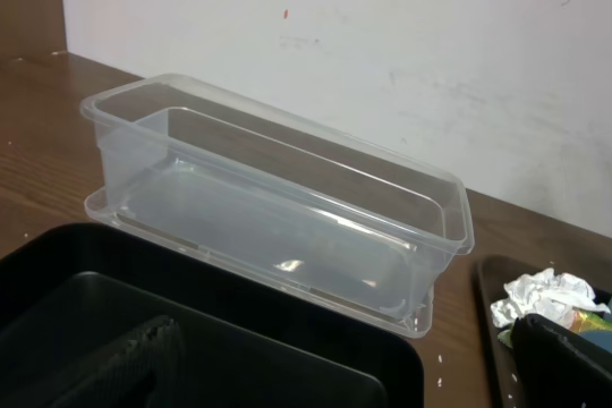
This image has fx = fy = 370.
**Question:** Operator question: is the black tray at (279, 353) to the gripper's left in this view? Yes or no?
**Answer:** yes

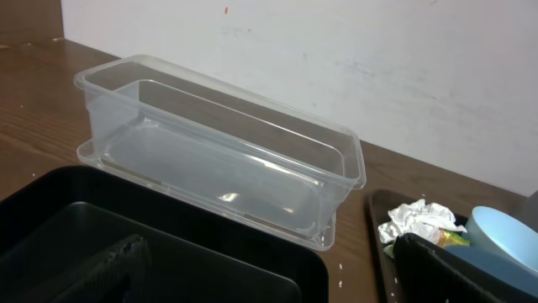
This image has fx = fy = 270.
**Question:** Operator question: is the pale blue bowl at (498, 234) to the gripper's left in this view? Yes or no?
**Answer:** no

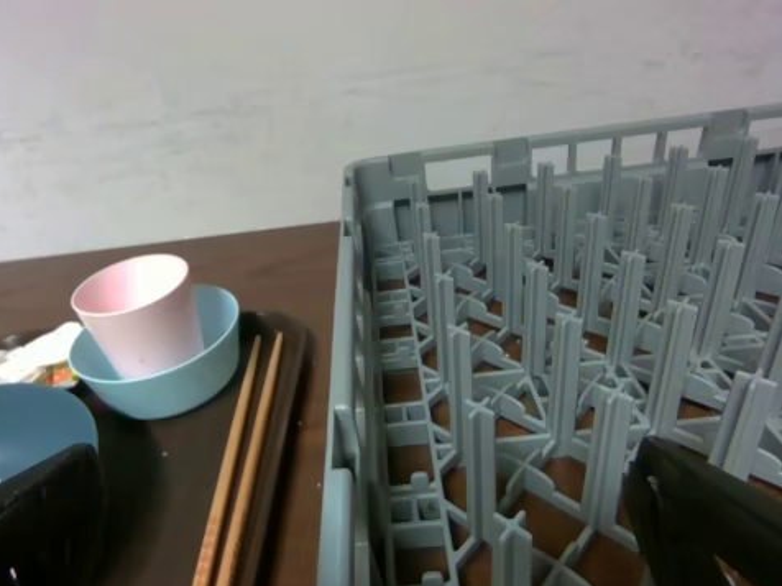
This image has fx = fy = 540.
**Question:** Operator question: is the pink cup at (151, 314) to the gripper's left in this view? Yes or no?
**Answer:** yes

